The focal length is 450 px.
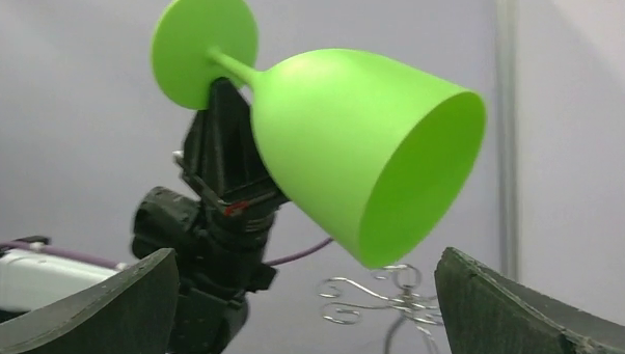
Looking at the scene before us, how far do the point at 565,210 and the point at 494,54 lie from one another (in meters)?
0.341

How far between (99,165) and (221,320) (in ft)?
1.577

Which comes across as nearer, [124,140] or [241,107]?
[241,107]

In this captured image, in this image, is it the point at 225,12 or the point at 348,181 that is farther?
the point at 225,12

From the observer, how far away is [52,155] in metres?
0.732

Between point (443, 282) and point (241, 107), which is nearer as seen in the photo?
point (443, 282)

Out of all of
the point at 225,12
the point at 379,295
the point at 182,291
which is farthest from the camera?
the point at 379,295

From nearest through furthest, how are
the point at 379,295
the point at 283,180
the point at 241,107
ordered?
the point at 283,180, the point at 241,107, the point at 379,295

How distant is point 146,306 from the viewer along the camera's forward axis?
11.7 centimetres

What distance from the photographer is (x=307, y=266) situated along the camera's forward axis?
830 millimetres

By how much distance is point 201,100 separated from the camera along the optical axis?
290 millimetres

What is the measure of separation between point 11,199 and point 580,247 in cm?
95.4

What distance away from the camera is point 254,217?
0.357 metres

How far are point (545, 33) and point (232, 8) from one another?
75.0 centimetres

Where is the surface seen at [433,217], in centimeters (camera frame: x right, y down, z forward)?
(5.4, 1.8, 20.0)

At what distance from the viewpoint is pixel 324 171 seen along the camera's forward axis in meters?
0.170

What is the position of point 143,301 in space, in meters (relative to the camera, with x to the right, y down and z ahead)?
(-0.044, 0.033, 0.115)

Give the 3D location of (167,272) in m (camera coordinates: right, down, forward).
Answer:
(-0.044, 0.029, 0.134)

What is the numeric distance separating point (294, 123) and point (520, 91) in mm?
839

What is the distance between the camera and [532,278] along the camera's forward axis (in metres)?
0.877

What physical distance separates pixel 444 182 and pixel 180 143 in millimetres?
654

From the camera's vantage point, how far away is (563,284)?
0.801 meters

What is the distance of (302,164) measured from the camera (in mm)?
180
